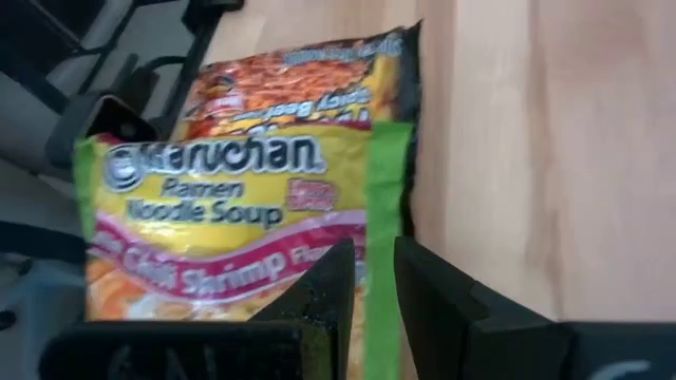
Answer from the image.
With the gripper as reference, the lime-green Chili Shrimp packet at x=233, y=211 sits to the left.
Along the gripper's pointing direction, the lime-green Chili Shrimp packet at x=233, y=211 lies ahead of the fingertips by 2.4 cm.
